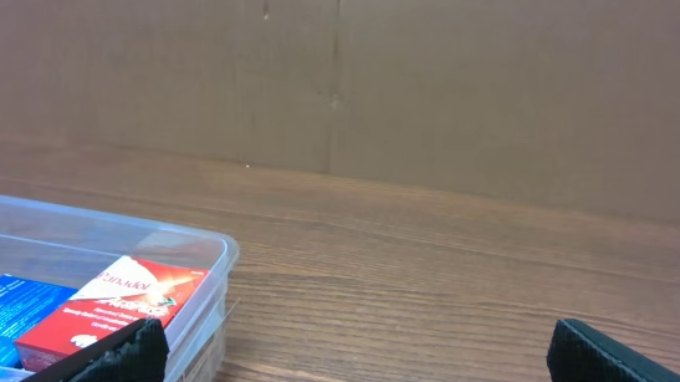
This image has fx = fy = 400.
sensor-to-spot at pixel (450, 3) distance: 51 cm
depth difference (the spot at pixel (543, 49) farther than the spot at pixel (51, 234)): 20 cm
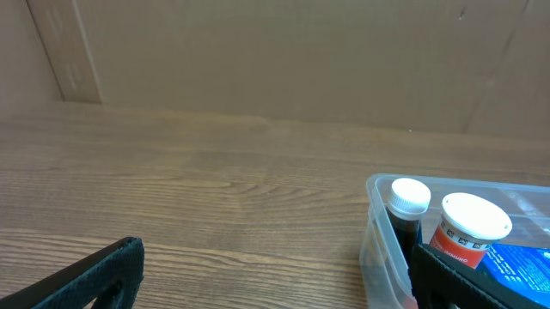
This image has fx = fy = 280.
sensor-to-spot at pixel (131, 213) distance: 34 cm
depth difference (the spot at pixel (284, 221) farther than the spot at pixel (126, 276)): 25 cm
